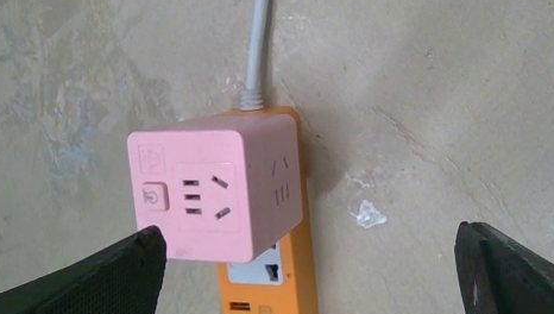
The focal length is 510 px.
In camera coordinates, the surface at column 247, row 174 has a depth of 22.0 centimetres.
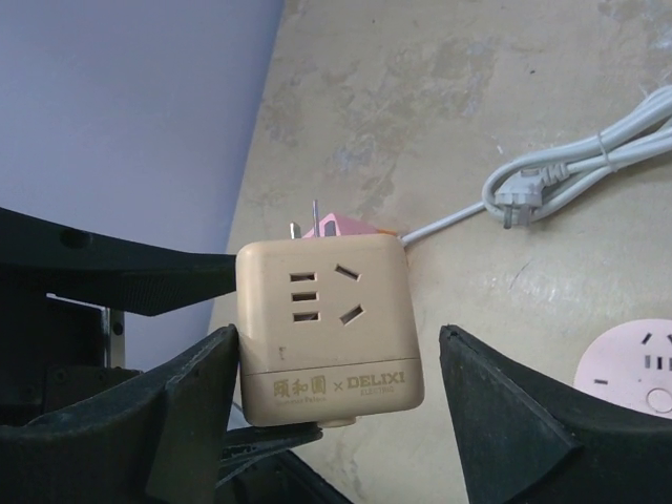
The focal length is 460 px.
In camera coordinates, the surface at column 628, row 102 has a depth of 33.4 centimetres.
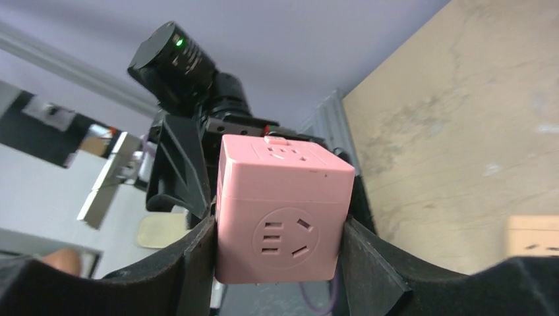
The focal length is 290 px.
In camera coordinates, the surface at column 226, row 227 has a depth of 11.4 centimetres.
